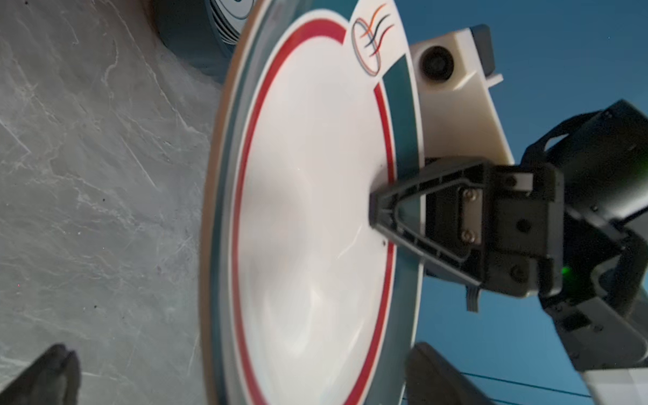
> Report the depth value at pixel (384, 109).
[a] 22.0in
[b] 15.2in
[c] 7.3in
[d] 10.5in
[c] 7.3in
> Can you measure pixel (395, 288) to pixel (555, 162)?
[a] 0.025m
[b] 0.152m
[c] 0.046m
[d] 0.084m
[b] 0.152m
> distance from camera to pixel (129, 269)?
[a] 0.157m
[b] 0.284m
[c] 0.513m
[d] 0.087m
[b] 0.284m
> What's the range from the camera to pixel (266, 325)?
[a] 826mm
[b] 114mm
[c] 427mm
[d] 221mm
[b] 114mm
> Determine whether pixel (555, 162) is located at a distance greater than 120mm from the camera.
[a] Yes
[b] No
[a] Yes
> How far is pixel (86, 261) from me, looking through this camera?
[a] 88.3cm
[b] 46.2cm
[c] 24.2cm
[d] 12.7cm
[c] 24.2cm
